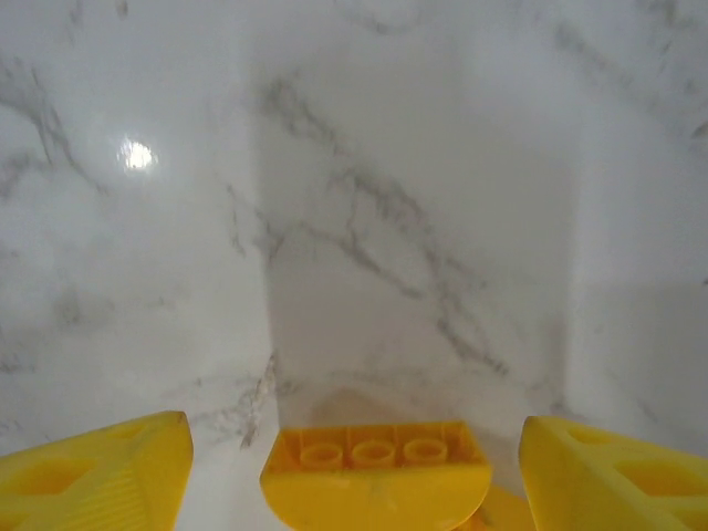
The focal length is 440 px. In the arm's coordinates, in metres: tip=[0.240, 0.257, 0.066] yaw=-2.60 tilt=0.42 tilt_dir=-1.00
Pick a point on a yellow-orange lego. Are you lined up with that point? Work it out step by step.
Yellow-orange lego: at (376, 478)
Going straight down, the gripper lands at: (359, 373)
Offset right in the image: about 0.005 m
Offset up in the image: about -0.021 m
Image right, in the arm's axes = (cos(yaw), sin(yaw)) = (cos(-2.60), sin(-2.60)) = (-0.857, -0.516)
Image up, in the arm's axes = (-sin(yaw), cos(yaw)) = (0.516, -0.857)
Move = offset right * image right + offset up * image up = 0.005 * (-0.857, -0.516) + (-0.021) * (0.516, -0.857) = (-0.015, 0.015) m
Goal = tip + move = (0.240, 0.257) + (-0.015, 0.015) = (0.225, 0.272) m
Length of the move = sqrt((-0.015)^2 + 0.015^2) = 0.021 m
Lined up (within 0.02 m)? 0.021 >= 0.02, so no
